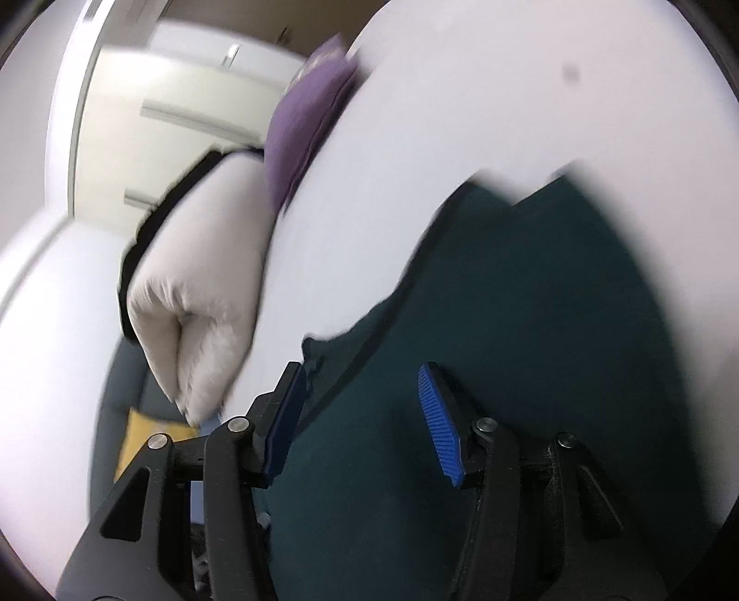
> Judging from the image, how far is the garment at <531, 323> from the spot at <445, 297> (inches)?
2.1 inches.
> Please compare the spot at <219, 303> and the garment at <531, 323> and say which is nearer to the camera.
The garment at <531, 323>.
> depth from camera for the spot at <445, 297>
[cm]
15.3 centimeters.
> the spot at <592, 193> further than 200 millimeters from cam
No.
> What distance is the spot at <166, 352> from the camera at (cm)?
78.1 centimeters.
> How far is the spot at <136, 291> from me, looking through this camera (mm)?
578 millimeters.
